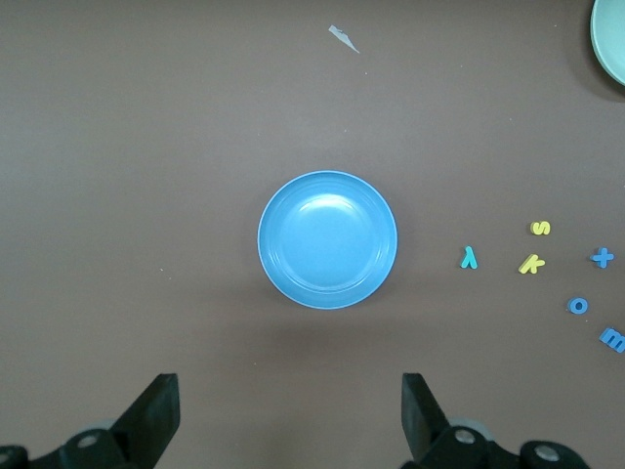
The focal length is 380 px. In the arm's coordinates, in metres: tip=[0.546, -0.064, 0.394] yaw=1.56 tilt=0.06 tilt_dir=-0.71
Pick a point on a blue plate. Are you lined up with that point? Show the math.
Blue plate: pixel (326, 240)
Spot straight below the gripper: (318, 245)
Error right in the image ~ 0.012 m
Error up in the image ~ 0.007 m
Image right, in the arm's axes = (cos(yaw), sin(yaw)) = (cos(1.56), sin(1.56)) = (0.011, 1.000)
Image up, in the arm's axes = (-sin(yaw), cos(yaw)) = (-1.000, 0.011)
Move = error right * image right + error up * image up = 0.012 * (0.011, 1.000) + 0.007 * (-1.000, 0.011) = (-0.007, 0.012) m
Target = tip + move = (0.546, -0.064) + (-0.007, 0.012) = (0.539, -0.052) m
Distance to move = sqrt((-0.007)**2 + 0.012**2) = 0.014 m
Lined up (within 0.02 m)? 0.014 < 0.02, so yes
